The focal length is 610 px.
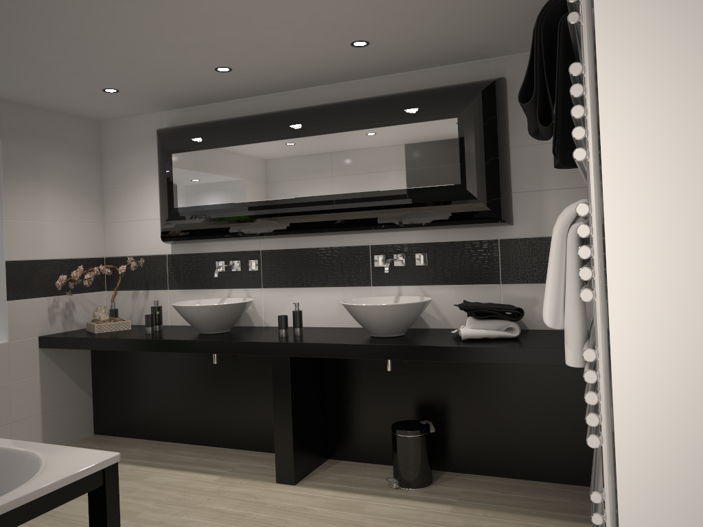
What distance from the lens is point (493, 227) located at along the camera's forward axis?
12.4 ft

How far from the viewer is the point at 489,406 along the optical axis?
11.8ft

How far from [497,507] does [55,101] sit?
12.9 feet

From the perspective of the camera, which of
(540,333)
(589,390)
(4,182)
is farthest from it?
(4,182)

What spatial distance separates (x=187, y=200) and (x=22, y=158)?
4.00ft

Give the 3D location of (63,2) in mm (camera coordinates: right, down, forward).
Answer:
(-1278, -1071, 2701)

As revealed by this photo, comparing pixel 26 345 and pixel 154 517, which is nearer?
pixel 154 517

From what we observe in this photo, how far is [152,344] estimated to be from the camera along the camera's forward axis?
13.1 ft

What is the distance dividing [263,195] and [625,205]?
3.54 metres

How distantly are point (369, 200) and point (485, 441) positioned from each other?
5.29 ft

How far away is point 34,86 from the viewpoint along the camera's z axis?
3965 mm

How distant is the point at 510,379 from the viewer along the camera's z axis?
3557mm

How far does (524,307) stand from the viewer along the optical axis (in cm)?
370

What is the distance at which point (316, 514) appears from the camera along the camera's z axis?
10.5 feet

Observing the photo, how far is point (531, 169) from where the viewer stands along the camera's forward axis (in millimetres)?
3684

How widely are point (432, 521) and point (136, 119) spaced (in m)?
3.69

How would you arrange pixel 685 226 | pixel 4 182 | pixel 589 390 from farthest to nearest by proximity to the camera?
pixel 4 182 → pixel 589 390 → pixel 685 226

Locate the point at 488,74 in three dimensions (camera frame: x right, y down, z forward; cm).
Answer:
(85, -105, 378)

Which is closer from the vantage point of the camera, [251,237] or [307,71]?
[307,71]

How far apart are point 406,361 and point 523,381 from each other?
28.2 inches

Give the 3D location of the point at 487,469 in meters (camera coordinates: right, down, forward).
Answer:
(0.81, 1.34, 3.61)

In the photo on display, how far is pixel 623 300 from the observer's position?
0.73m

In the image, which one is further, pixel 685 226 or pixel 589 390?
pixel 589 390
